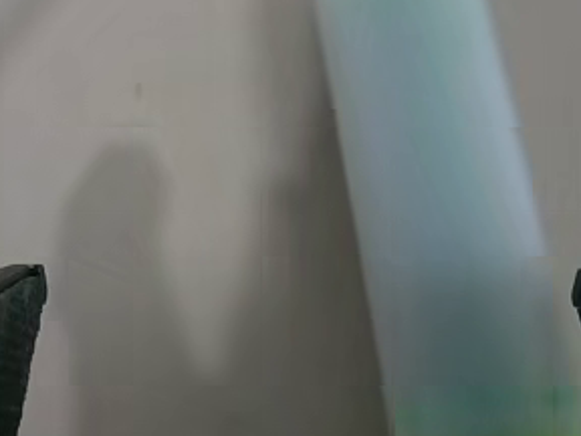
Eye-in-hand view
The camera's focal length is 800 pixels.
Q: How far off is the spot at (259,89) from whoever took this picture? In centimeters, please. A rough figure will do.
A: 13
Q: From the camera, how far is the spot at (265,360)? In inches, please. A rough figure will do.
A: 5
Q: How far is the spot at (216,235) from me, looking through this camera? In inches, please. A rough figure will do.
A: 5
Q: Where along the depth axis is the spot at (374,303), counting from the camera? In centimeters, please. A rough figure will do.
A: 12
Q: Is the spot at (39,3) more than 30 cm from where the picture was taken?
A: no
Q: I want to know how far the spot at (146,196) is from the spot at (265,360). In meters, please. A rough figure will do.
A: 0.03
